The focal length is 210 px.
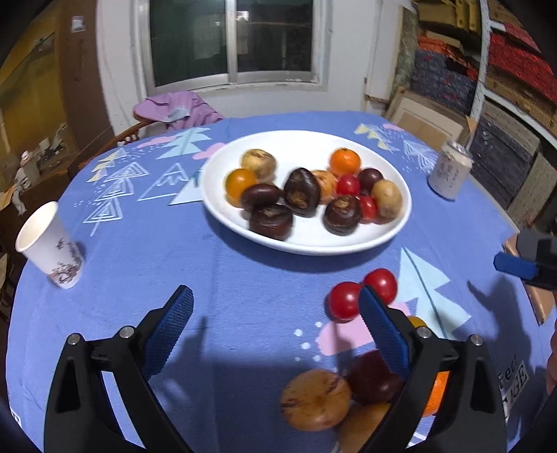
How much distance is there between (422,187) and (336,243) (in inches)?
9.24

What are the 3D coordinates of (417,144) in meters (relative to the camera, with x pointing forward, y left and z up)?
(0.416, -0.355, 0.211)

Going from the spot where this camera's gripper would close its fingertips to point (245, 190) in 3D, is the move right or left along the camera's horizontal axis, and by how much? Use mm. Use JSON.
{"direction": "left", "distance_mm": 28}

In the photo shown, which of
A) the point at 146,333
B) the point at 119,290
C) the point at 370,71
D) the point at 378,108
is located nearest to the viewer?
the point at 146,333

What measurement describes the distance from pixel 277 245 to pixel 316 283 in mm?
52

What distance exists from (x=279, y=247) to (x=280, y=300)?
1.80 inches

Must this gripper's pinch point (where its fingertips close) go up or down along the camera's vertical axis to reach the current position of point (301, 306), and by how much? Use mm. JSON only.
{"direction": "down", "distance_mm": 28}

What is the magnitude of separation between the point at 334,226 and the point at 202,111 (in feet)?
2.950

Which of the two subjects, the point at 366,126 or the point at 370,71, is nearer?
the point at 366,126

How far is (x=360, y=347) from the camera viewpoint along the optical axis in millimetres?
140

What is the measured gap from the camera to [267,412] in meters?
0.108

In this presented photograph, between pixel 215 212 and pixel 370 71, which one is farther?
pixel 370 71

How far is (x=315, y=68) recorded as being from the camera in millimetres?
1116

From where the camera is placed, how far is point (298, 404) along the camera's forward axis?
0.091m

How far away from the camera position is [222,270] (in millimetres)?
191

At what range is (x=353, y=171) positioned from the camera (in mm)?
266

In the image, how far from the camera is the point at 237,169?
8.87 inches

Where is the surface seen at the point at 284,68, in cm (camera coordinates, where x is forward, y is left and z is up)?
(111.8, -6.0, 105.5)

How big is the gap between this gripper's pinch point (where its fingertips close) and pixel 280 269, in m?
0.063

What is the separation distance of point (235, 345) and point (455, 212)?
36.6 centimetres

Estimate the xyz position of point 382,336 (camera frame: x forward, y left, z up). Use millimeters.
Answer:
(79, -48, -48)

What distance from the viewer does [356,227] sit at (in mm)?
218

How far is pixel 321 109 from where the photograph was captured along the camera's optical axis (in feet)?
4.100

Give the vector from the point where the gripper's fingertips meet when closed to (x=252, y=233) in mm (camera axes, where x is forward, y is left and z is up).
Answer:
(41, 18, 32)

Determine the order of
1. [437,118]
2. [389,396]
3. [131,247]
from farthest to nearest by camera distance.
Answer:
[437,118], [131,247], [389,396]

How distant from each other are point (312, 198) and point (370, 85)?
1467 millimetres

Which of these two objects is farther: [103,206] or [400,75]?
[400,75]
